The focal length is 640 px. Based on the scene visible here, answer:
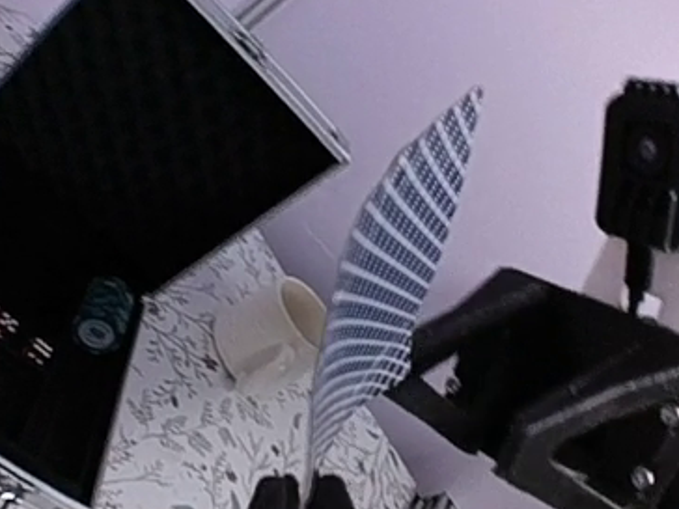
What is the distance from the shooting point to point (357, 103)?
863 millimetres

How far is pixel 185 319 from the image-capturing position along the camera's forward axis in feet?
1.942

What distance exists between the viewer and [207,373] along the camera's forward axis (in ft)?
1.881

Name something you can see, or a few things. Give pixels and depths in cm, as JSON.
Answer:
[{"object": "grey-blue backed playing card", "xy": [401, 243], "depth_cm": 10.7}]

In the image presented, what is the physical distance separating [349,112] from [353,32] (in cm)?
11.6

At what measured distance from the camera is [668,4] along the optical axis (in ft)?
2.322

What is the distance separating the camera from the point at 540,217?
784 millimetres

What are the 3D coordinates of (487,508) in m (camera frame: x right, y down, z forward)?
(0.208, 0.356, 0.830)

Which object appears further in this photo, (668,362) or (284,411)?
(284,411)

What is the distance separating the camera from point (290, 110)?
398mm

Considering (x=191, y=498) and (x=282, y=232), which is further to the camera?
(x=282, y=232)

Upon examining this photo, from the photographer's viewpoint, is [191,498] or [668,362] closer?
[668,362]

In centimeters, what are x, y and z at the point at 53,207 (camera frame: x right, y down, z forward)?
(-21.6, -3.2, 44.5)

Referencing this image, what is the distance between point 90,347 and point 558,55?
656 mm

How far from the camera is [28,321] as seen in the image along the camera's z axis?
405 mm

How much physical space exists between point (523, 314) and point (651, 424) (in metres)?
0.061

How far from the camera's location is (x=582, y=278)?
0.767m

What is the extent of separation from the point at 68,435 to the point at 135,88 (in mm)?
230
